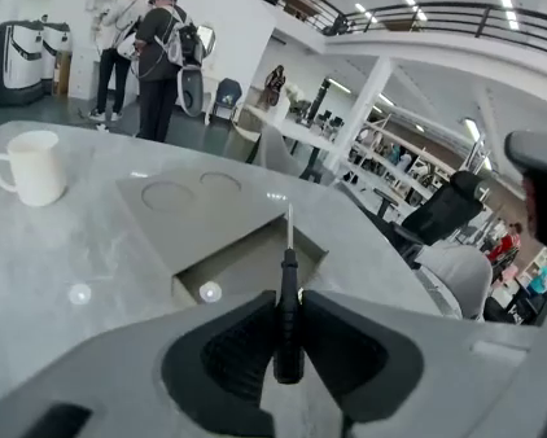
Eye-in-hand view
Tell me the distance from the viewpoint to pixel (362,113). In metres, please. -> 3.028 metres from the camera.
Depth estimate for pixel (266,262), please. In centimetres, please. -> 32.0 centimetres from the camera.
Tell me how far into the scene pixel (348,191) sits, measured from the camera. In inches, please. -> Approximately 133.1 inches.
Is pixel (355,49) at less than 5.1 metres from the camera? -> yes
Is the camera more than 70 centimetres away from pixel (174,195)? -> no
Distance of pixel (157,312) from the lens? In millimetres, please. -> 207 millimetres.
